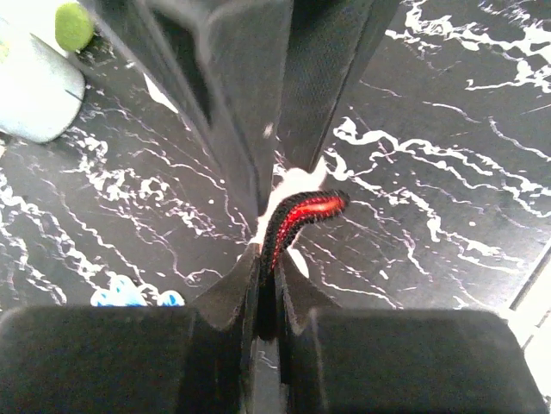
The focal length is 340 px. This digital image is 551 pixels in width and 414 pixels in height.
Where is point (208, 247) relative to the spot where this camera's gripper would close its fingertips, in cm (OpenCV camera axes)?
(-6.6, 2.3, 22.8)

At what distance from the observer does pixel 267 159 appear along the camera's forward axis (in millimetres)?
105

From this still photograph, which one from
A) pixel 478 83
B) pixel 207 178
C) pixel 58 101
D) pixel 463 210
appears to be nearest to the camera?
pixel 463 210

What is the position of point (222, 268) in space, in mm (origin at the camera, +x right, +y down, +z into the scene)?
(-50, 63, 364)

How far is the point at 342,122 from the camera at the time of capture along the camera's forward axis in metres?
0.356

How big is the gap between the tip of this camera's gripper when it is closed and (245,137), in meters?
0.072

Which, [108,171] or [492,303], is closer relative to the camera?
[492,303]

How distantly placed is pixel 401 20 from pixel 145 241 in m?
0.384

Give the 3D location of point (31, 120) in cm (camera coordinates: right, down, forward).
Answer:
(-34.1, -12.9, 47.9)

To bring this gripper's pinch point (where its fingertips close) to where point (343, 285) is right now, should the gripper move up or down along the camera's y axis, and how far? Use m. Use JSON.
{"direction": "down", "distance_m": 0.052}

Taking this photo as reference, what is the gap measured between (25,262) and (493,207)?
0.582m

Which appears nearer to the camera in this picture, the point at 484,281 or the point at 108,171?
the point at 484,281

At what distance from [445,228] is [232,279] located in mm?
257

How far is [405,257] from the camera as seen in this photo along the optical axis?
30.2 centimetres

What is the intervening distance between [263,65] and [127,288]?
0.386 m

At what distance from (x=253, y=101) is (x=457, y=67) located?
32.9 cm

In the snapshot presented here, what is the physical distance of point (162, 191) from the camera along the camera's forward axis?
1.378ft

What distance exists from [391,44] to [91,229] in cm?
43.0

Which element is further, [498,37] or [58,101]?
[58,101]

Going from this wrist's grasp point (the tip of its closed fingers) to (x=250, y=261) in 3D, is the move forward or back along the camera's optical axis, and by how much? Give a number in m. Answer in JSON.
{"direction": "back", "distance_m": 0.031}

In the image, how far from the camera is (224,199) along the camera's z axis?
1.264 ft

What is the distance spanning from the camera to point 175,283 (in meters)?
0.382

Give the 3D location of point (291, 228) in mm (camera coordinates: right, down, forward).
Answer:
(9, 7, 129)

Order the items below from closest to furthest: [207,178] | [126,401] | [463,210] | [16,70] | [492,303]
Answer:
[126,401], [492,303], [463,210], [207,178], [16,70]

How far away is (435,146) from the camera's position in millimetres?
316

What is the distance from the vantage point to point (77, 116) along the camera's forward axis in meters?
0.519

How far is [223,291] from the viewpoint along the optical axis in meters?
0.091
